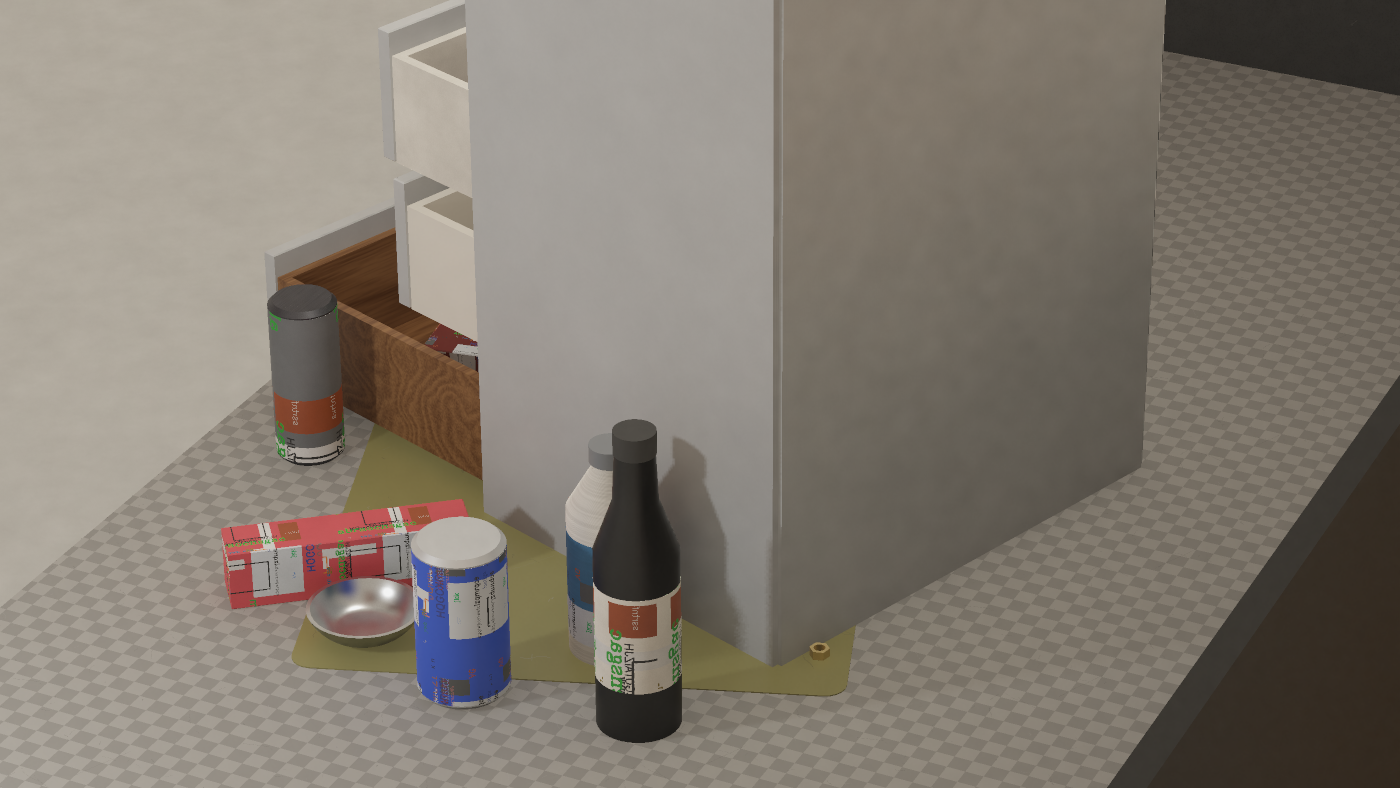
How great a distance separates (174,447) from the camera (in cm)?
453.5

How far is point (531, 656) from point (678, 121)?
1.360 ft

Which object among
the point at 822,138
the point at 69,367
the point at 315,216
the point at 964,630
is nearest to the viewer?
the point at 822,138

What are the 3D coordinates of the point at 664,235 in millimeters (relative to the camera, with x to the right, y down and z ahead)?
(-24, -109, 2894)

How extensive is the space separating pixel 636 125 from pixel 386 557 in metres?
0.399

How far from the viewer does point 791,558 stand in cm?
294.3

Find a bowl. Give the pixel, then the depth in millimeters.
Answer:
(362, 611), 3038 millimeters

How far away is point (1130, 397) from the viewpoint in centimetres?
317.5

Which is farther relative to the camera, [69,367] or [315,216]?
[315,216]

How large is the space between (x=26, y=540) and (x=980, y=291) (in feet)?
5.442

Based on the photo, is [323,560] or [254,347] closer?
[323,560]

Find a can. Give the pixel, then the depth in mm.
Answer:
(306,374), 3187 mm

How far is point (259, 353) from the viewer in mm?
4718

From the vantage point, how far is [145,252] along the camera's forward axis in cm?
493.5

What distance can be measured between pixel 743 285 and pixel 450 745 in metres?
0.377

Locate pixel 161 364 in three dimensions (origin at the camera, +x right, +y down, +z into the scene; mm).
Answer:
(-601, -33, 4697)

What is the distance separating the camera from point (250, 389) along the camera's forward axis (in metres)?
4.646

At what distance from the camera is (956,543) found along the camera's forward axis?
10.103 feet

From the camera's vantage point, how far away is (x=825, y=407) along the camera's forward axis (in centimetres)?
291.1
